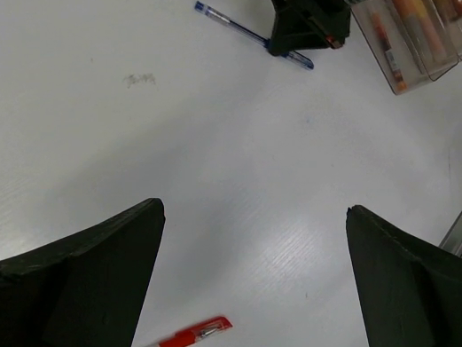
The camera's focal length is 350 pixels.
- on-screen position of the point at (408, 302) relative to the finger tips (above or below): Below.
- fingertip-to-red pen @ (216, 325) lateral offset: Left 4.0 centimeters.
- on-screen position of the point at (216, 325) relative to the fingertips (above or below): Below.
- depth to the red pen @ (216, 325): 31.6 centimeters.
